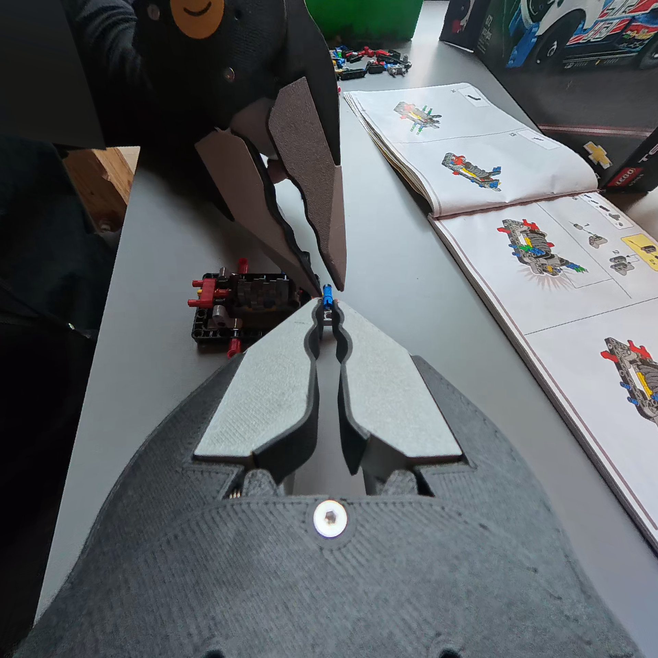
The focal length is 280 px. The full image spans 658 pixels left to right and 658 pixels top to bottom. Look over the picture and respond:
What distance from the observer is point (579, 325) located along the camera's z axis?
0.684 ft

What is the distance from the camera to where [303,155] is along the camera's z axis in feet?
0.451

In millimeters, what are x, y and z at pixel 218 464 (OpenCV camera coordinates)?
(-25, 31, 63)

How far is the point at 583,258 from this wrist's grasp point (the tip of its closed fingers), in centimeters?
24.5

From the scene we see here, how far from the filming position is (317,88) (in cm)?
13.0

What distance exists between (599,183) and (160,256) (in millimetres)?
439

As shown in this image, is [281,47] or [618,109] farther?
[618,109]

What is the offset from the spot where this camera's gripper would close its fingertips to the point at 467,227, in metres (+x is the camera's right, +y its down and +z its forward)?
(0.129, -0.080, 0.103)

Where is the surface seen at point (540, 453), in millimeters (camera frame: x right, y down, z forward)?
(129, 76, 168)

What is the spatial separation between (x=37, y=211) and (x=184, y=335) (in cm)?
14.9

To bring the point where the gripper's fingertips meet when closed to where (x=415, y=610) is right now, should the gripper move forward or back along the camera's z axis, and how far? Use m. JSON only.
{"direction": "back", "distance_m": 0.113}

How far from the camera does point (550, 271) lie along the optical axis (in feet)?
0.763

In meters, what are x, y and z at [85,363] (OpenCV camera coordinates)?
(-0.194, 0.028, 0.220)

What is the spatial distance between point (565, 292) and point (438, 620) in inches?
10.39

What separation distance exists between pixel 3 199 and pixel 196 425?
238mm

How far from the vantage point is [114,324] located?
0.198 meters

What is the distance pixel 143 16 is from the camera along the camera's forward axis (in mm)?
126

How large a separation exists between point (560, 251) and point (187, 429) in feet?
1.019

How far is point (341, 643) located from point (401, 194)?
0.313 meters

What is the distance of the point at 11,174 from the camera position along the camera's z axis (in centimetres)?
18.6

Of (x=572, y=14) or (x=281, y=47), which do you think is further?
(x=572, y=14)

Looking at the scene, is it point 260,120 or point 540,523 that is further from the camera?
point 260,120

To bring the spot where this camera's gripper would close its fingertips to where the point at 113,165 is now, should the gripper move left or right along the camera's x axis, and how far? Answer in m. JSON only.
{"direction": "left", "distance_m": 0.694}

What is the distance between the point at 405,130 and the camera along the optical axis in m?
0.338

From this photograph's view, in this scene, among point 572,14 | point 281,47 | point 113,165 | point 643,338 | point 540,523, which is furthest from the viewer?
point 113,165

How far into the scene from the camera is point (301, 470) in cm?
15.7

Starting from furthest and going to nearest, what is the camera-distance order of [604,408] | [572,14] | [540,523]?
[572,14] > [604,408] > [540,523]
